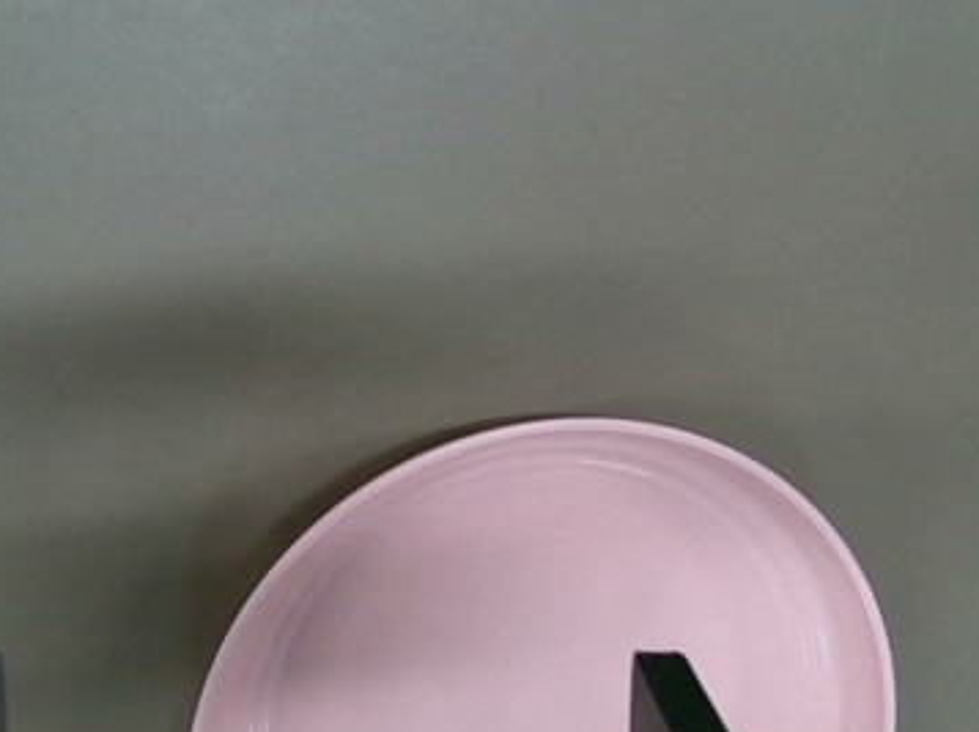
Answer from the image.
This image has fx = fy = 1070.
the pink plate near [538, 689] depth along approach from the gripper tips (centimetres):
14
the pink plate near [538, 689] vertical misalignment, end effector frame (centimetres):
down by 7
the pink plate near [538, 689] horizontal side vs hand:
right
